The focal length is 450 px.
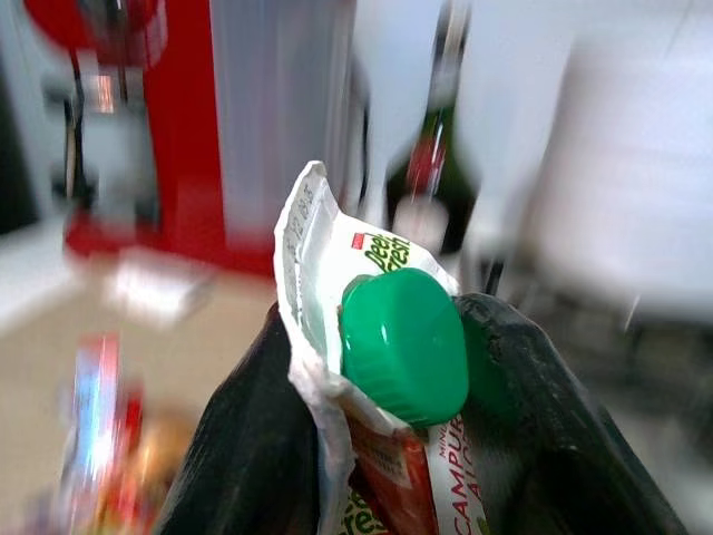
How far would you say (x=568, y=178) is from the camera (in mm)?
331

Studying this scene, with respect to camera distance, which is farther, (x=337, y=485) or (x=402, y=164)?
(x=402, y=164)

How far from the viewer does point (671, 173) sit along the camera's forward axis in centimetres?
27.4

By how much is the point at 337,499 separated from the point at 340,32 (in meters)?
0.389

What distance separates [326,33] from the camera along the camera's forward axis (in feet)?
1.191

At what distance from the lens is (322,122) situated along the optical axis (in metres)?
0.390

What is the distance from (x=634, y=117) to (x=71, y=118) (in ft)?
1.460

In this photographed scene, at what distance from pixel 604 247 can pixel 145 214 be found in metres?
0.388

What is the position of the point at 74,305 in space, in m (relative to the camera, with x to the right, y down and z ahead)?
(-0.224, 0.035, 0.354)

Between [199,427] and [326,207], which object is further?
[326,207]

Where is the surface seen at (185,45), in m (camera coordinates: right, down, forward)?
(-0.125, -0.158, 0.325)

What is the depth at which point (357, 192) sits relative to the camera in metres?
0.524

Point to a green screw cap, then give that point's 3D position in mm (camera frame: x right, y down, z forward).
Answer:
(402, 346), at (7, 13, 71)

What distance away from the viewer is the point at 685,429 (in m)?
0.241

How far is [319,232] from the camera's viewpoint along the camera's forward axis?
92mm

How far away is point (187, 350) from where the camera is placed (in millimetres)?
310

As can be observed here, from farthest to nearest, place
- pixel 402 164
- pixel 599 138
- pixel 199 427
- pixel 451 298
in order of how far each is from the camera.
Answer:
pixel 402 164 > pixel 599 138 > pixel 451 298 > pixel 199 427

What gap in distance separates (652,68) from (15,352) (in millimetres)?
442
